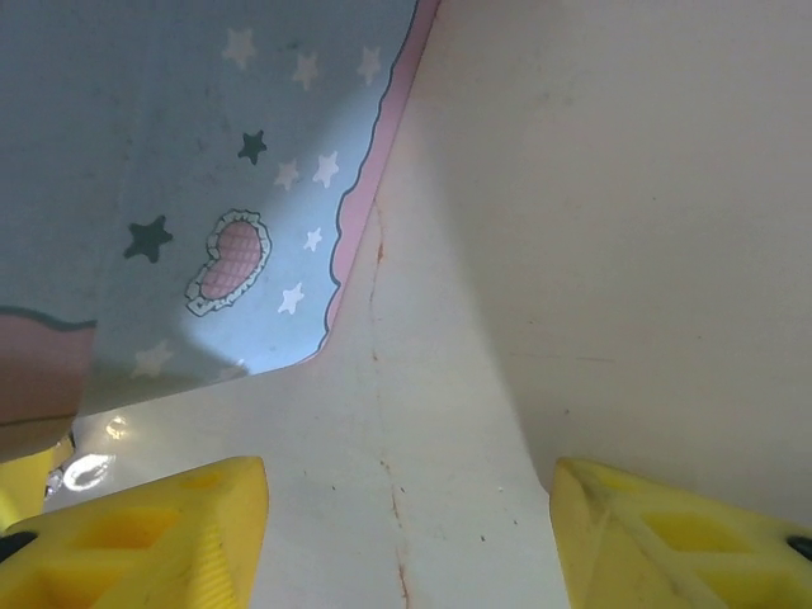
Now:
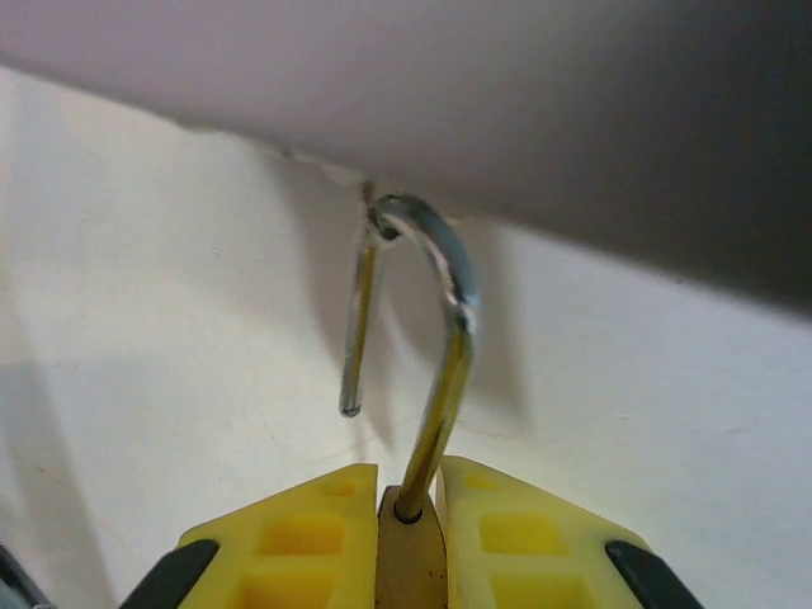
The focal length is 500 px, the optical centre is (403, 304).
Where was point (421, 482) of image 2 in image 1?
on the gripper
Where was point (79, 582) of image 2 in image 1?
out of view
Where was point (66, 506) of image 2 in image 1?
out of view
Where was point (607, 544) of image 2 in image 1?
on the gripper
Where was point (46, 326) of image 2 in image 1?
out of view
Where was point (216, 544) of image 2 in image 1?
on the gripper
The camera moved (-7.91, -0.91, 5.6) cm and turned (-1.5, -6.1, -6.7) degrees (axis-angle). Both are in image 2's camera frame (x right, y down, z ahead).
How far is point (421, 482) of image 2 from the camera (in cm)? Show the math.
In image 1: it moves with the camera, so can't triangulate
Depth by eye: about 8.4 cm
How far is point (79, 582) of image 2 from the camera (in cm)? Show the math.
In image 1: out of view, so can't triangulate
Depth by eye: about 20.1 cm
